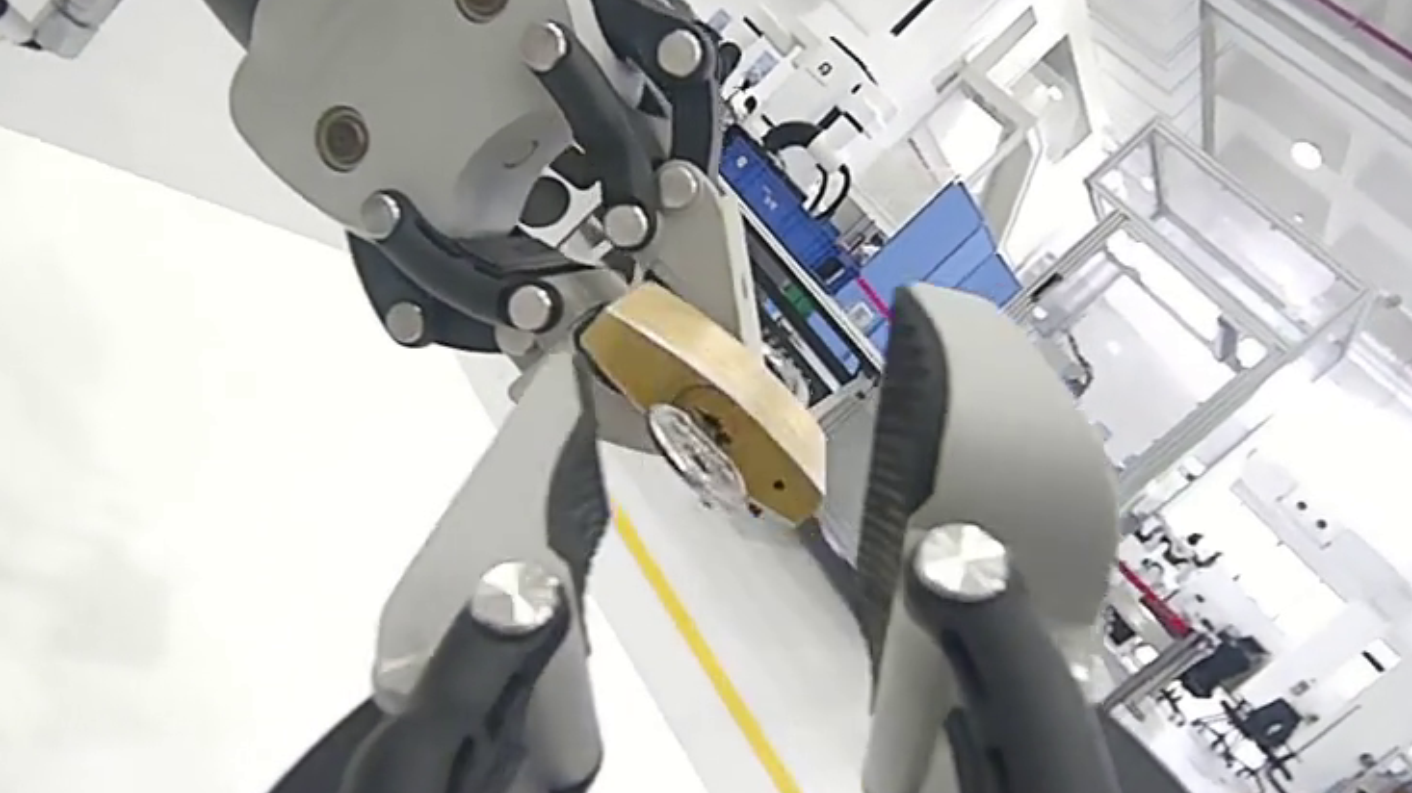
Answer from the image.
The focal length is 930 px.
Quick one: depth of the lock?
14.7 cm, roughly.
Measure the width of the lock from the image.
Maybe 2.3 cm.
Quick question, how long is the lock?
It comes to about 4.7 cm.
